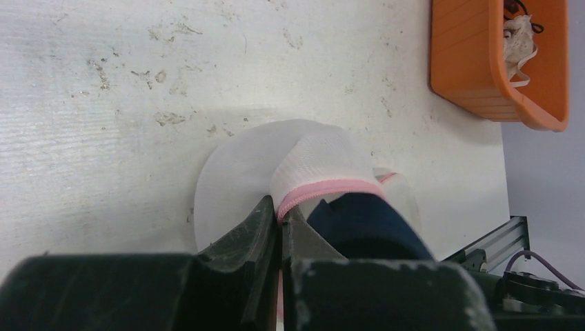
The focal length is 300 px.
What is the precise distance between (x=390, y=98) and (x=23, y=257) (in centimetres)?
38.9

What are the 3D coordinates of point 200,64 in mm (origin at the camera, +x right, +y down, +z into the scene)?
(-75, -87, 246)

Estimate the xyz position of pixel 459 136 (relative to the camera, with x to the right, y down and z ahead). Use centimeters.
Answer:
(28.2, -5.4, 49.5)

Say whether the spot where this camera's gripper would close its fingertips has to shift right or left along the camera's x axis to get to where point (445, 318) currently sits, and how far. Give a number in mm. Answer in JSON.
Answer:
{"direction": "right", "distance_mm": 20}

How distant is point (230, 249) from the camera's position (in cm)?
8.2

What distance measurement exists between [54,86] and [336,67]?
259mm

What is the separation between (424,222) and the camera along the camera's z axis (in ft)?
1.394

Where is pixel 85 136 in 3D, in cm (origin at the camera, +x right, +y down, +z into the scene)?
(-13.8, -2.2, 19.8)

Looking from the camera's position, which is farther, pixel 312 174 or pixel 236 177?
pixel 236 177

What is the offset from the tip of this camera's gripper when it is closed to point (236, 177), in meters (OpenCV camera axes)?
(-0.033, -0.011, 0.063)

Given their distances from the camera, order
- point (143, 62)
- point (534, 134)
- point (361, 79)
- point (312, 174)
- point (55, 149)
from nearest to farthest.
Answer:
point (312, 174) → point (55, 149) → point (143, 62) → point (361, 79) → point (534, 134)

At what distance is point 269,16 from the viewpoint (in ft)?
0.942

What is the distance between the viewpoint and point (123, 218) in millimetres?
209

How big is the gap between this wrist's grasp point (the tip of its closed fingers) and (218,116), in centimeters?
13.3

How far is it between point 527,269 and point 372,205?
0.697 metres

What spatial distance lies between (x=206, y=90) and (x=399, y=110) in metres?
0.266

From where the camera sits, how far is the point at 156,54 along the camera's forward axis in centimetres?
22.6

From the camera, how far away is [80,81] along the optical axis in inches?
7.79

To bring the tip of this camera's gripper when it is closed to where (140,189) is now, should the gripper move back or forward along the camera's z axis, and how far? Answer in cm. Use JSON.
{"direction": "forward", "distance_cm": 6.7}

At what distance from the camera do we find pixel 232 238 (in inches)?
3.58

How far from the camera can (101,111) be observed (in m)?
0.204

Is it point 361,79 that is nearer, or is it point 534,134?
point 361,79

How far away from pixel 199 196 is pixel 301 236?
152 millimetres

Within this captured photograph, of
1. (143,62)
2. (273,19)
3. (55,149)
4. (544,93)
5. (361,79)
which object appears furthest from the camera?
(544,93)

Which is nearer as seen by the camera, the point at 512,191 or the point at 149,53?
the point at 149,53

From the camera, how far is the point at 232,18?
26.4 cm

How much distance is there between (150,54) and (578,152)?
0.718 meters
